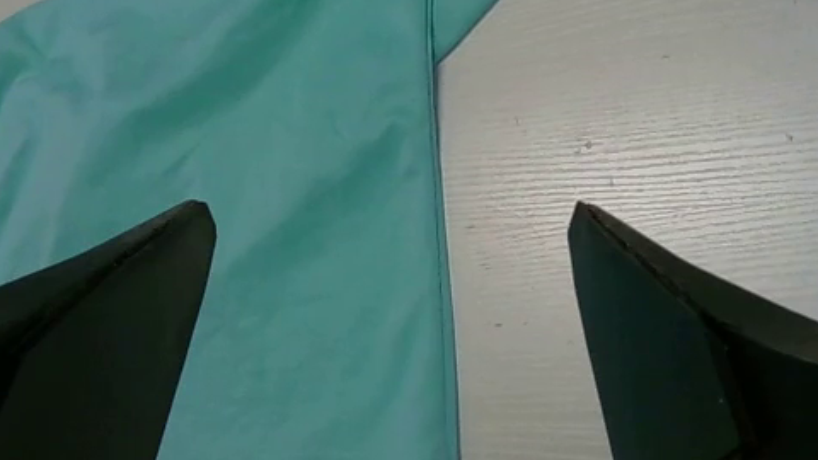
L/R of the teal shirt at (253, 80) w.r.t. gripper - left
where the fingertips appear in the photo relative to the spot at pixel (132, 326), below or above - above
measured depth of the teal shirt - 0.45 metres
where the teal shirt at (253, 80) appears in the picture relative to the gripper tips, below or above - above
